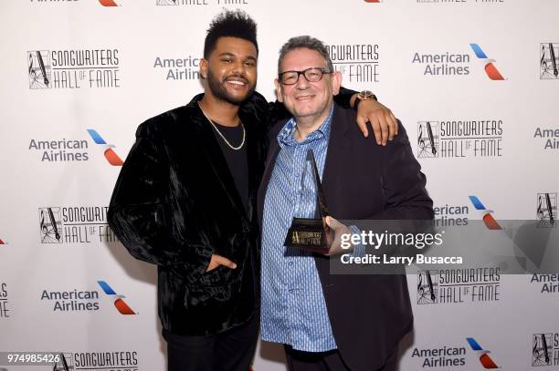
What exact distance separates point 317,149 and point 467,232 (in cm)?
143

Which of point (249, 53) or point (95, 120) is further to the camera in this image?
point (95, 120)

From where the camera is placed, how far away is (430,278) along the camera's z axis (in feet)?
8.52

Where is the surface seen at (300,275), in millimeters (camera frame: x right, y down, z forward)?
(76, 319, 1537)

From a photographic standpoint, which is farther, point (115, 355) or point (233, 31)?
point (115, 355)

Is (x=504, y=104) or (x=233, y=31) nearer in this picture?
(x=233, y=31)

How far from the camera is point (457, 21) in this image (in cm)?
243

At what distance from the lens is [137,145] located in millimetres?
1684

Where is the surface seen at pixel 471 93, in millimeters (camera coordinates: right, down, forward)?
(1093, -524, 2475)

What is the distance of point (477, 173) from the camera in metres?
2.53

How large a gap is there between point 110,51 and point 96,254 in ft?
3.75

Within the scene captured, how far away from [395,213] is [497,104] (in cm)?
142

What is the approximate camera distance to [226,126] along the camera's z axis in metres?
1.87

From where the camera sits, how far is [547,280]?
263 cm

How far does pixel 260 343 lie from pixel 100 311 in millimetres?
953

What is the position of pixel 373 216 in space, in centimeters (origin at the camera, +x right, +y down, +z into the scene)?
(33, 11, 152)

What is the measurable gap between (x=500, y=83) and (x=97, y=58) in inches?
88.8

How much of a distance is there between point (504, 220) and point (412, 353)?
3.16 feet

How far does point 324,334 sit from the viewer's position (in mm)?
1540

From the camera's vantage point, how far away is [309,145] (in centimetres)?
161

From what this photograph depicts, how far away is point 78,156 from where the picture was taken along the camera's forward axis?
7.97 ft
